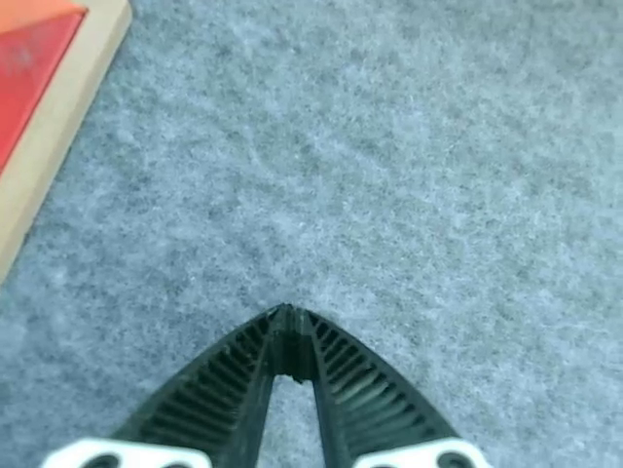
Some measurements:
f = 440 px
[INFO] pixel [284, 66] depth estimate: 0.162 m.
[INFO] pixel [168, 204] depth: 0.142 m.
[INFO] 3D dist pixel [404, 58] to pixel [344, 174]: 0.056 m.
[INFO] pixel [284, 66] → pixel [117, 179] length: 0.071 m.
